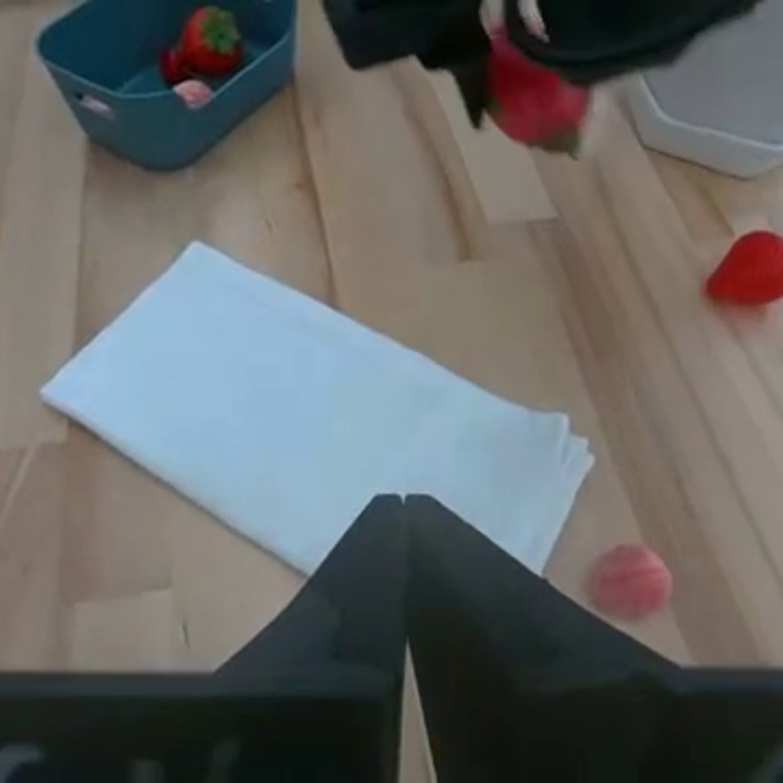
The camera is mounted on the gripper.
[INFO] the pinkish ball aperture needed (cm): 3
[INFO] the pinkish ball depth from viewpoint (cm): 28
